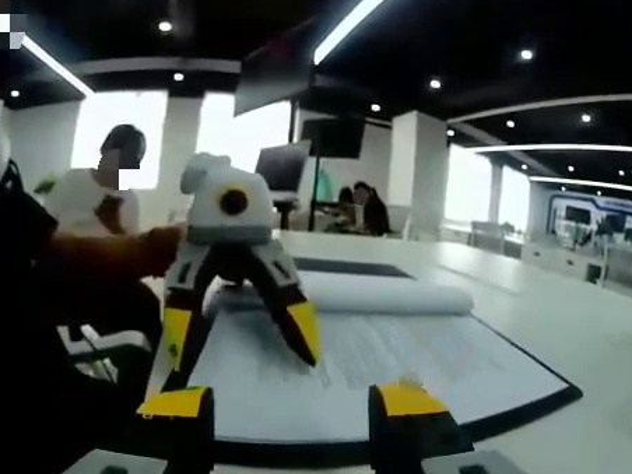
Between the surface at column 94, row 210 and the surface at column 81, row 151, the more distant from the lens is the surface at column 81, row 151.
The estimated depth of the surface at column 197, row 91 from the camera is 14 feet.
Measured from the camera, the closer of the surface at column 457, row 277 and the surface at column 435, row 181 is the surface at column 457, row 277.
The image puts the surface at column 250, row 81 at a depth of 4 feet.
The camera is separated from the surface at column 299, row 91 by 3 feet.
